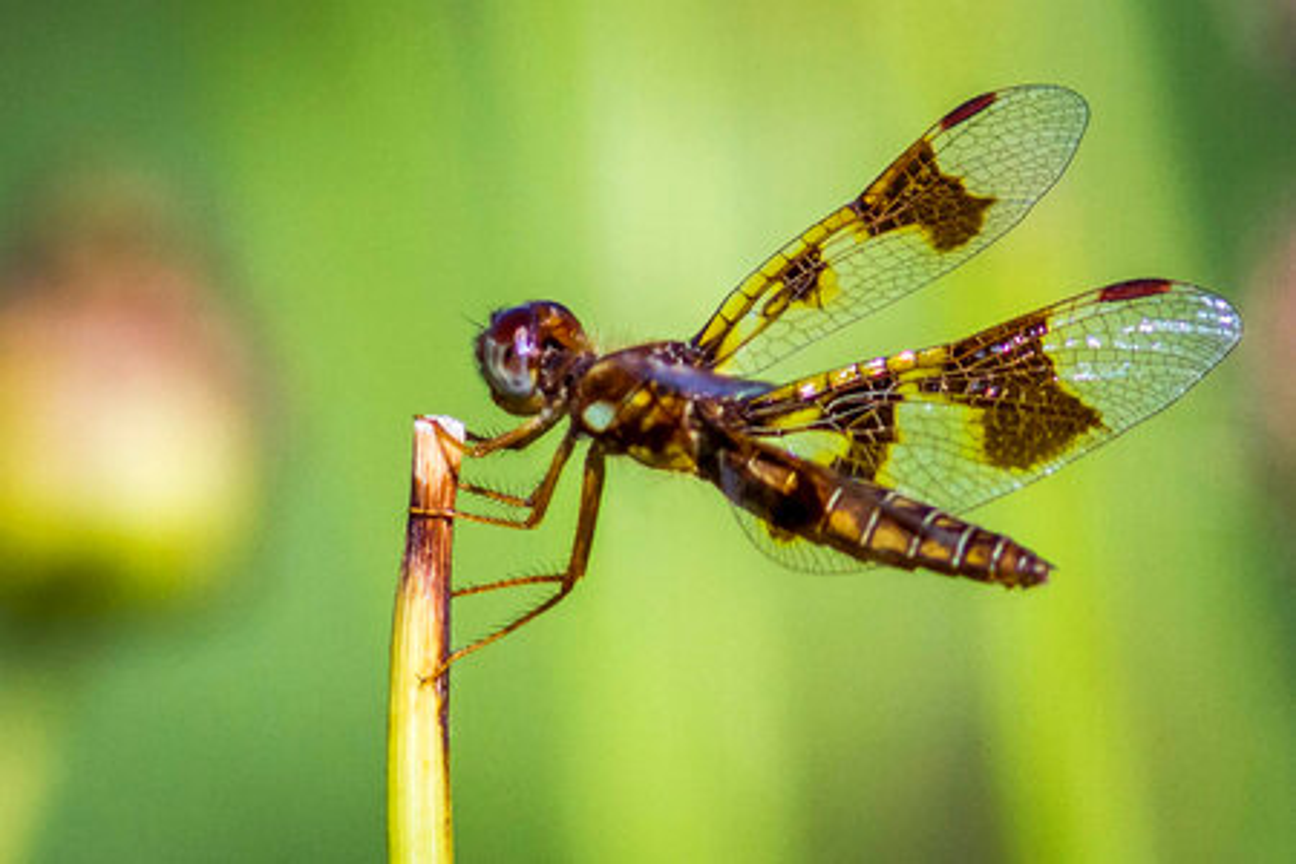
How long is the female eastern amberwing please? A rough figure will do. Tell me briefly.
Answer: Roughly 3cm.
